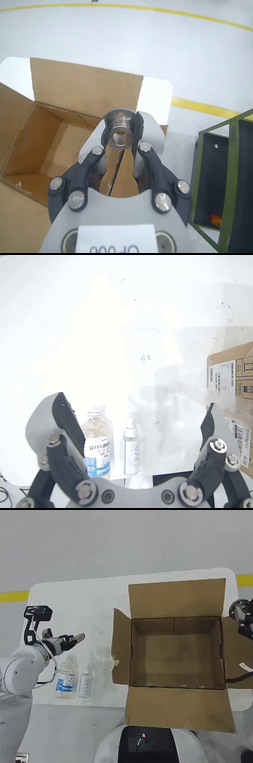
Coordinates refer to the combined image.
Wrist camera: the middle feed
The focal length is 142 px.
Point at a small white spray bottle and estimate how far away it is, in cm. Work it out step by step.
Position in the image: (131, 447)
Opposite edges: (130, 412), (132, 476)
Size in pixels = sqrt((132 - 130)^2 + (476 - 412)^2) = 64 px
Actual size ≈ 15.3 cm
Depth = focal length * actual size / size in pixels = 142 * 15.3 / 64 = 33.9 cm
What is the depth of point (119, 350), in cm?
34.1
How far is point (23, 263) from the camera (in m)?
0.303
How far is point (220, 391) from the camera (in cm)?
30.4
